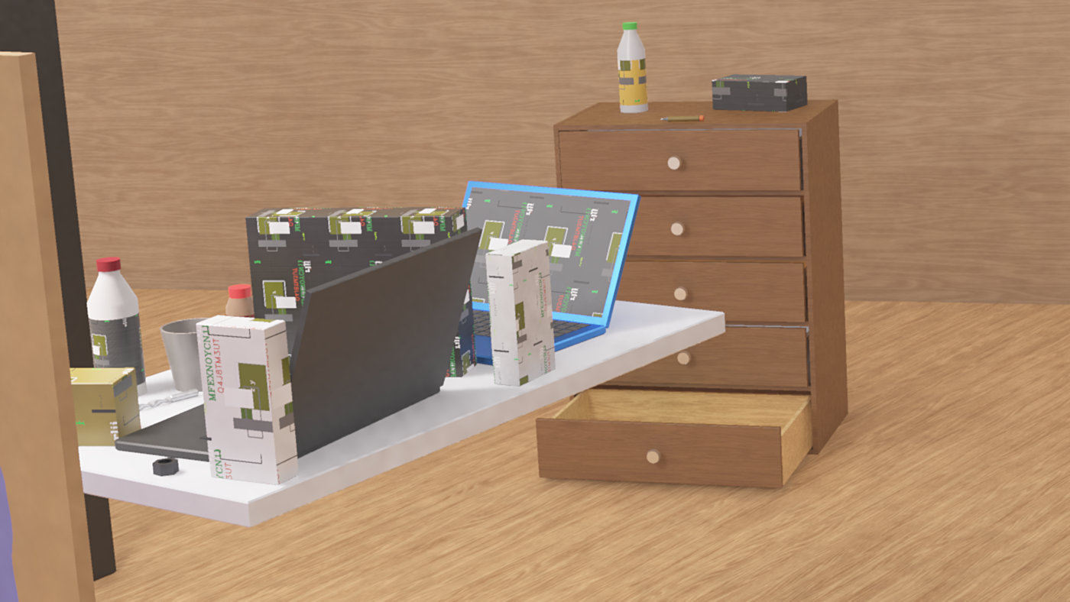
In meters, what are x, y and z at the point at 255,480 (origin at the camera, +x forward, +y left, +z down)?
(2.517, 0.307, 0.197)

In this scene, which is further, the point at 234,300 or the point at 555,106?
the point at 555,106

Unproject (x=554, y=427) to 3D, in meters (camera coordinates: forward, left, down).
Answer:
(4.518, -0.038, 0.249)

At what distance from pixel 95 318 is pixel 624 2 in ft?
10.62

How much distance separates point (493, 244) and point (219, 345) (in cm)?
80.0

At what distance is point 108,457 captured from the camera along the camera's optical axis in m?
2.65

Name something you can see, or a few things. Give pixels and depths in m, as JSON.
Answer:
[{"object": "box", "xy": [248, 399], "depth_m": 2.496}]

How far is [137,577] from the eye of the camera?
13.626ft

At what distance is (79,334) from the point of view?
405.9 centimetres

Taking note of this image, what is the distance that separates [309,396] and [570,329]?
588 millimetres

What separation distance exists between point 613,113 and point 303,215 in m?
1.91

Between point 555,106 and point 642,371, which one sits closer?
point 642,371

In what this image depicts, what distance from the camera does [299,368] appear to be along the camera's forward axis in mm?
2516

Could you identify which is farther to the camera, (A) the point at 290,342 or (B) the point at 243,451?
(A) the point at 290,342

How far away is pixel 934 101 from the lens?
18.760 ft

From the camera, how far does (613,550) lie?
413.5 centimetres

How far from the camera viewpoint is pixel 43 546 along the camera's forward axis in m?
2.28

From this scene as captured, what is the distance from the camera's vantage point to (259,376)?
97.68 inches
